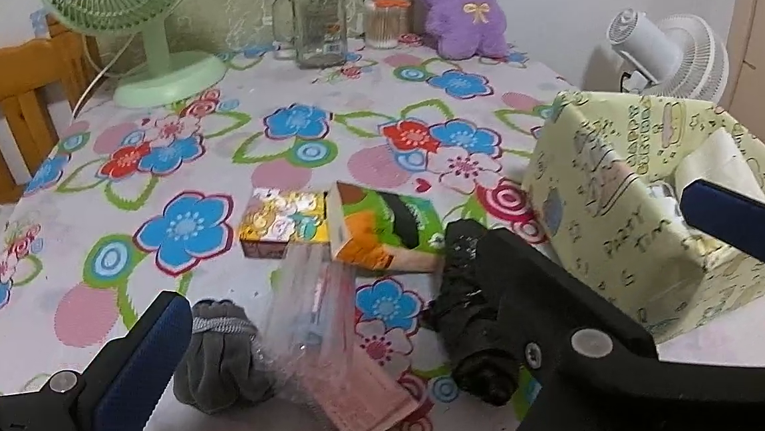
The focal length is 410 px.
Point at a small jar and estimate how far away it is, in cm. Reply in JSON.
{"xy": [386, 14], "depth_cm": 57.9}
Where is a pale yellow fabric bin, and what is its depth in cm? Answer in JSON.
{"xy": [604, 147], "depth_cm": 19.8}
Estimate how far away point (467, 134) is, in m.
0.400
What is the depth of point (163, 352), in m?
0.090
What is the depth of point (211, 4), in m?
0.591
